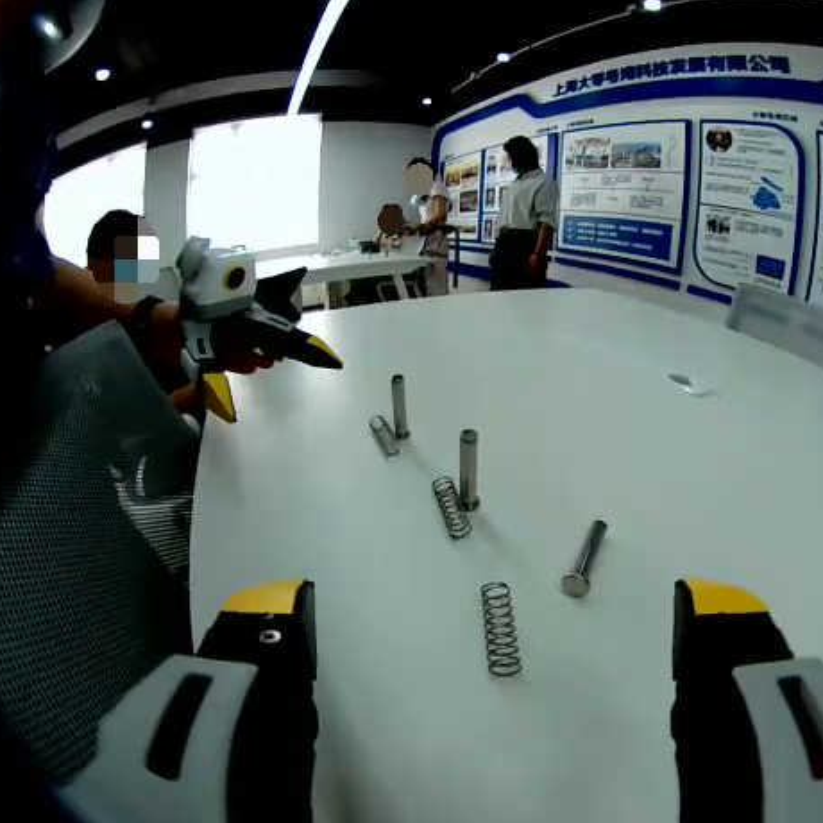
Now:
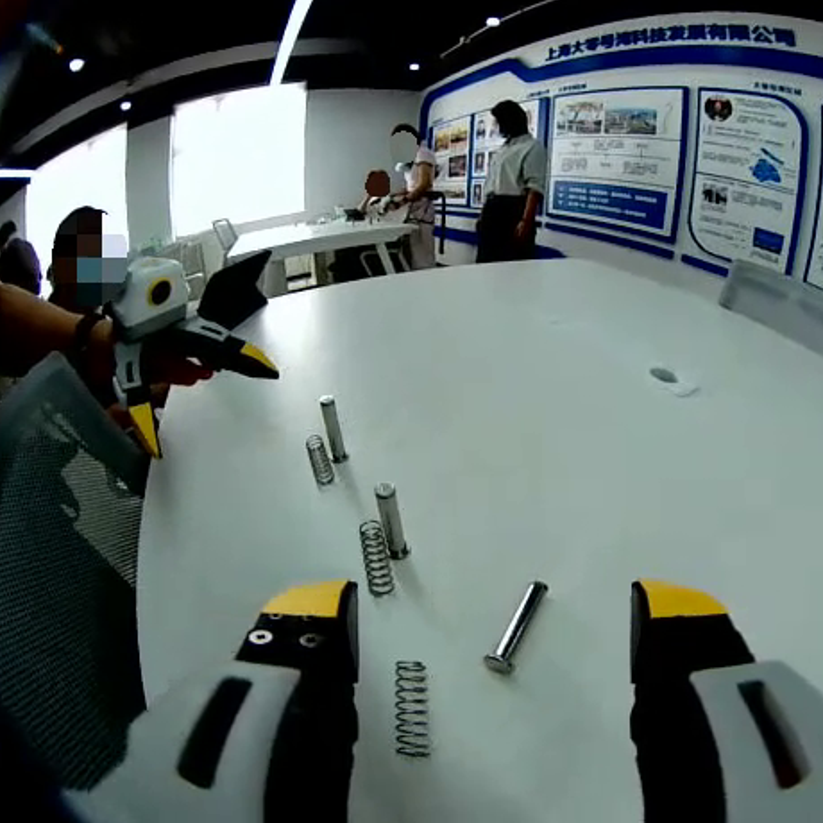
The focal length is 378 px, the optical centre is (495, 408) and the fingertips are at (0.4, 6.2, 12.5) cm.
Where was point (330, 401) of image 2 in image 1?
[400, 379]
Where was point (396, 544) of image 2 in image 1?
[469, 497]
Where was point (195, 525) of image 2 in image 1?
[256, 490]
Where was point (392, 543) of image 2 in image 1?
[466, 495]
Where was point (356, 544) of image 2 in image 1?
[430, 501]
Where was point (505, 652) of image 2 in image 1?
[580, 571]
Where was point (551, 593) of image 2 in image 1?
[609, 534]
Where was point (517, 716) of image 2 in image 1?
[595, 630]
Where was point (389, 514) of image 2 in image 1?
[469, 462]
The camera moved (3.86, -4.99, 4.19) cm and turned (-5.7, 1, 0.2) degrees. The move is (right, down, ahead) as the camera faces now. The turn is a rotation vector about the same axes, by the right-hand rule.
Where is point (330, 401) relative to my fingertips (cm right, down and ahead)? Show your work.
Match in image 1: (400, 379)
Lens distortion: too large to triangulate
Estimated depth ≈ 26.5 cm
Right of the camera ≈ -12.4 cm
Down from the camera ≈ -0.5 cm
Offset = (right, down, depth) - fingertips = (-12.4, -0.5, 26.5) - (0.4, 6.2, 12.5) = (-12.8, -6.7, 14.0) cm
Would closing now pinch that exact spot? no
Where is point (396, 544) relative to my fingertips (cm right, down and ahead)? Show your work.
Match in image 1: (469, 497)
Lens distortion: too large to triangulate
Estimated depth ≈ 21.4 cm
Right of the camera ≈ -6.0 cm
Down from the camera ≈ 8.3 cm
Offset = (right, down, depth) - fingertips = (-6.0, 8.3, 21.4) - (0.4, 6.2, 12.5) = (-6.4, 2.1, 8.9) cm
Would closing now pinch that exact spot? no
